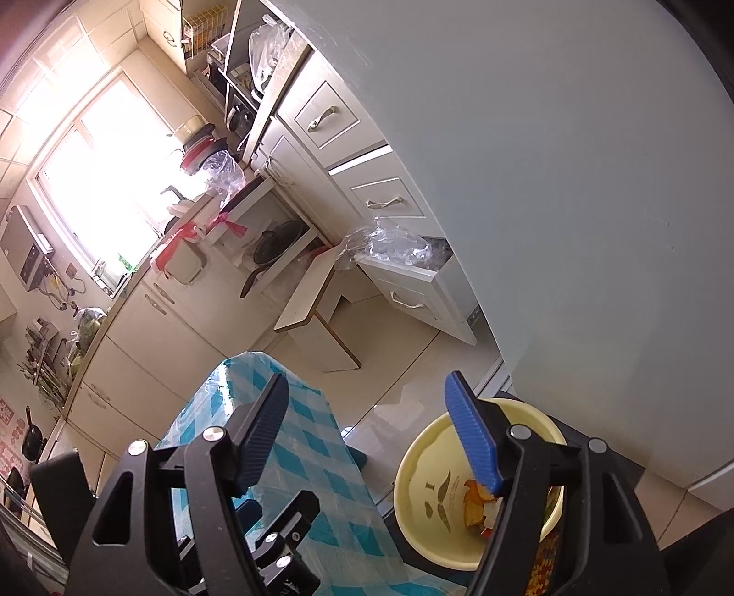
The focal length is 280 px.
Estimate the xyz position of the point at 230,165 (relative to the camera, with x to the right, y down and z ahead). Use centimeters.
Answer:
(-48.6, -50.4, 82.3)

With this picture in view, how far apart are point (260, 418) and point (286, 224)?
47.42 inches

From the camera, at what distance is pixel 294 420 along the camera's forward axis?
49.0cm

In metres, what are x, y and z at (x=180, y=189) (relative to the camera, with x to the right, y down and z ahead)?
(-1.128, -0.717, 1.327)

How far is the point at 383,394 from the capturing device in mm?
760

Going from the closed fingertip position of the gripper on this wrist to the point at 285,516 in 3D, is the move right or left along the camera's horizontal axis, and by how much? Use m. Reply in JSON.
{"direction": "left", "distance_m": 0.044}

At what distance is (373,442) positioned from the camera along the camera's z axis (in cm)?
67.3

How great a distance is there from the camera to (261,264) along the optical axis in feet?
3.56

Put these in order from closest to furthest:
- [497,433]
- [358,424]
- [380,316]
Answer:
[497,433] < [358,424] < [380,316]

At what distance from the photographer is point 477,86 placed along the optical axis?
11.0 cm

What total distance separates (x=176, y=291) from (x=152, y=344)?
0.31m

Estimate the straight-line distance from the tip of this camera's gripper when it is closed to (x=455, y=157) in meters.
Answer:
0.16

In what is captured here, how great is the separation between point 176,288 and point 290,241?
0.59 metres

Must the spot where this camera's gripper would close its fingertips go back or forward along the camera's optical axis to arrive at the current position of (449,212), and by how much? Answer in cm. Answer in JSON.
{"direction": "forward", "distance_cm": 9.3}

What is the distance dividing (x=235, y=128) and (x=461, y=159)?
1.64m

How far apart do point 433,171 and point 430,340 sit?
64.3 centimetres

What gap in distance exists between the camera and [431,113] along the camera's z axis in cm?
14.9

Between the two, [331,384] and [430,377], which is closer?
[430,377]

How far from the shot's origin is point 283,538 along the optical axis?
9.9 cm

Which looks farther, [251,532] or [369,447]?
[369,447]

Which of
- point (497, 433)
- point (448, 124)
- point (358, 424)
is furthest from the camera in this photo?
point (358, 424)

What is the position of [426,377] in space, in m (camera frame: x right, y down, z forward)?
(0.156, 0.185, 0.716)

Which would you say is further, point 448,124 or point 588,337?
point 588,337

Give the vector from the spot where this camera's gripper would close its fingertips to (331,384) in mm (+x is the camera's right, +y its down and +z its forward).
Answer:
(-119, 223, 787)

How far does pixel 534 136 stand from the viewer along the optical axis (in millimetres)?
112

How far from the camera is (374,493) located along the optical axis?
0.56m

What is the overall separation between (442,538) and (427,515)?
0.143 ft
